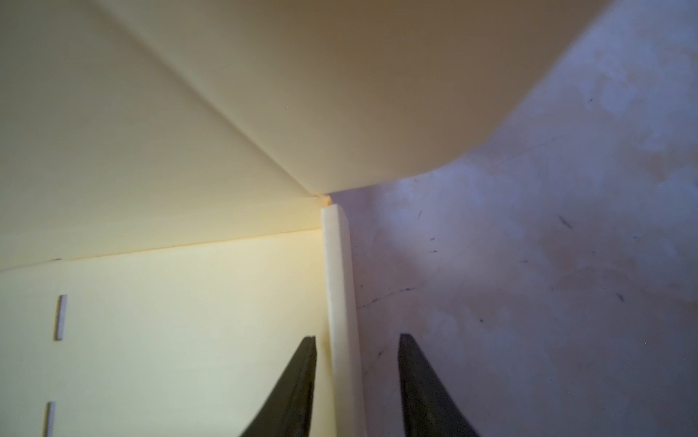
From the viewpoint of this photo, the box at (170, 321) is 11.6 centimetres away.
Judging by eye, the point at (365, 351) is 10.7 centimetres from the camera.
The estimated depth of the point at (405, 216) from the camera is 11.6 centimetres.
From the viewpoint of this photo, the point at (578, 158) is 11.4 centimetres away.
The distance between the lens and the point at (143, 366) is 11.4 centimetres.
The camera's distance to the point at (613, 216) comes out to 10.8 centimetres.
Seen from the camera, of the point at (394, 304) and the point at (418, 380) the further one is the point at (394, 304).
